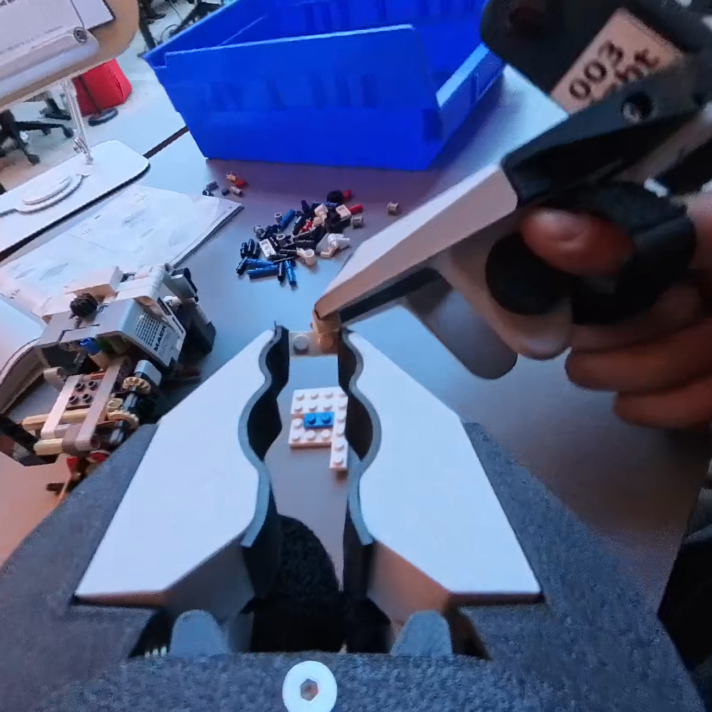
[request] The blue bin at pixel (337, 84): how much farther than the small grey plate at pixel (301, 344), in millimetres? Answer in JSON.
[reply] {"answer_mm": 208}
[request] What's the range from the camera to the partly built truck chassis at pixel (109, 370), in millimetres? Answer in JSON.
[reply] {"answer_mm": 217}
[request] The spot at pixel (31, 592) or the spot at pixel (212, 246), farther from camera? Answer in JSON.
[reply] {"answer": "spot at pixel (212, 246)"}
